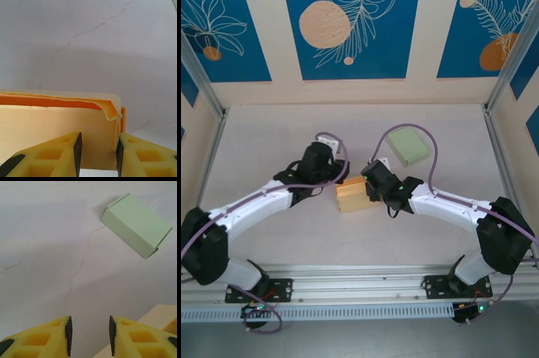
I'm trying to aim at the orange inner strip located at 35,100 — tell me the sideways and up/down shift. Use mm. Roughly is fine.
45 millimeters left, then 19 millimeters up

